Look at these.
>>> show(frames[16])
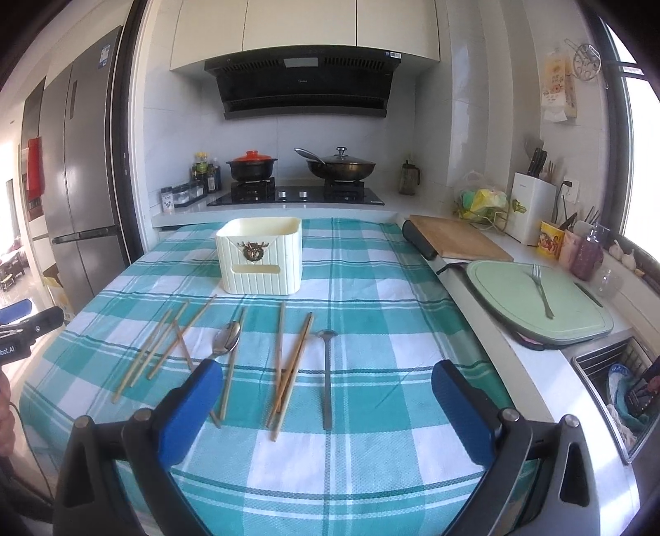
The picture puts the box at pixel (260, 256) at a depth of 450 mm.
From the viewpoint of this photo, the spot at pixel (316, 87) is 978 mm away.
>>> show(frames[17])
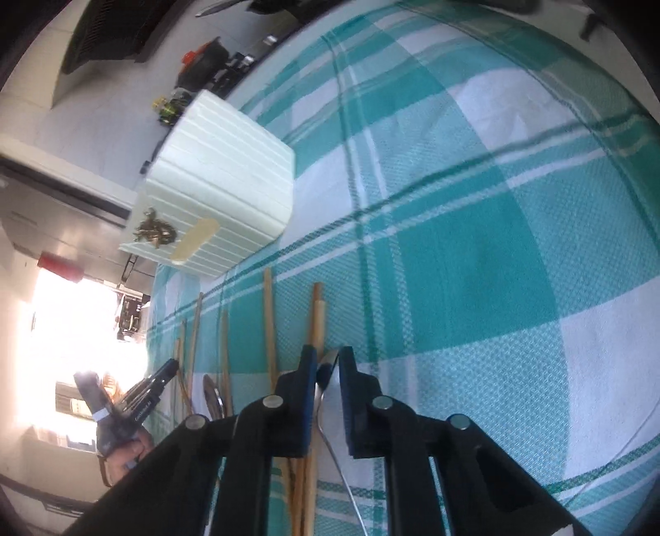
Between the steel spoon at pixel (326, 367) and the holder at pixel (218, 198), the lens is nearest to the steel spoon.
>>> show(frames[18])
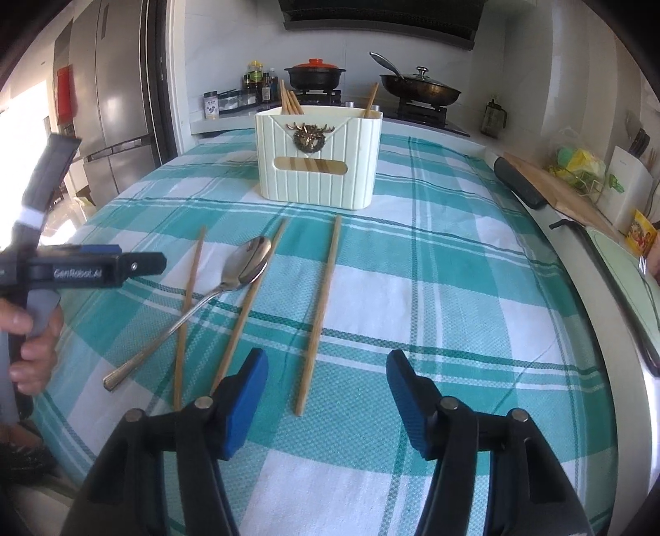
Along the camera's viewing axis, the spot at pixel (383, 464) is 123 mm out.
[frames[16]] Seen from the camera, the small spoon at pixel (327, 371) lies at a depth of 330 mm.
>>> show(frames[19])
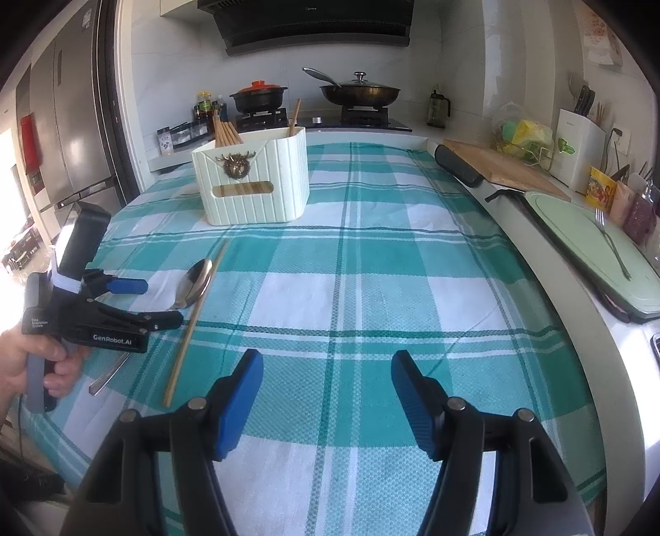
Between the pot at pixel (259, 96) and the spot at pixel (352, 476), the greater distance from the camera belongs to the pot at pixel (259, 96).
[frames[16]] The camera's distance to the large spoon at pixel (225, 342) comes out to 353 mm.
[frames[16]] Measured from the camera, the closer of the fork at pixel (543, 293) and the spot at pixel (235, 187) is the fork at pixel (543, 293).
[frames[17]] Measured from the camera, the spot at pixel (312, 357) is 111 mm away.
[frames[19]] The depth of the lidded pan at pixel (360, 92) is 704 mm.
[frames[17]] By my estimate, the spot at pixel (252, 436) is 61 mm from the camera.
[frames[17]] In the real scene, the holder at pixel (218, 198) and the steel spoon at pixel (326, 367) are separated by 138 mm, point to point.
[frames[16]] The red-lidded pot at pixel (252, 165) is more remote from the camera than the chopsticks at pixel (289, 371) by 695 mm.
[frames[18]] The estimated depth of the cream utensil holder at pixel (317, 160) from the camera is 284 mm.
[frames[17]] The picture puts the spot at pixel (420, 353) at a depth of 113 mm.
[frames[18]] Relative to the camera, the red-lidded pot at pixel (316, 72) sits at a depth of 704 mm.
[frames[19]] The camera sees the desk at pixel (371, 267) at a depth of 276 mm.
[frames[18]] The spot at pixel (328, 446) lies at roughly 131 mm from the camera.
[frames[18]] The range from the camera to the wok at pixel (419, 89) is 631 mm.
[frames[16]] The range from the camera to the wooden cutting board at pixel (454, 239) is 591 mm.
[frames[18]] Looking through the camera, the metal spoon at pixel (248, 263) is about 221 mm away.
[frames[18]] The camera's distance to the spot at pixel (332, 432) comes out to 138 mm.
